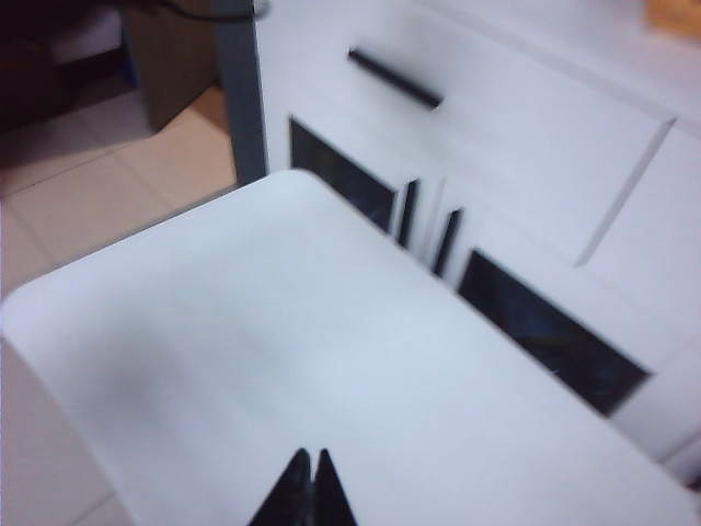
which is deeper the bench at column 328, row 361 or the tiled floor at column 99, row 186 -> the tiled floor
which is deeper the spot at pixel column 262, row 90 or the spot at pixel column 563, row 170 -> the spot at pixel column 262, row 90
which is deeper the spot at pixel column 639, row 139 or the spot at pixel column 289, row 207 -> the spot at pixel column 289, row 207
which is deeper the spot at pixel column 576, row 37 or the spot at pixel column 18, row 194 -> the spot at pixel column 18, row 194
